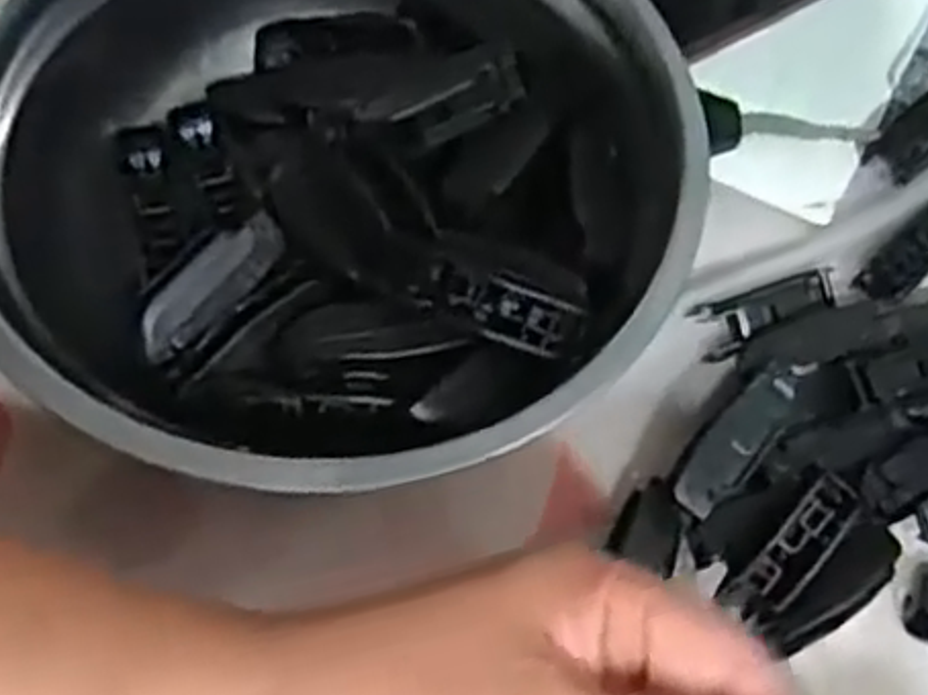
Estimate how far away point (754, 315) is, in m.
0.38
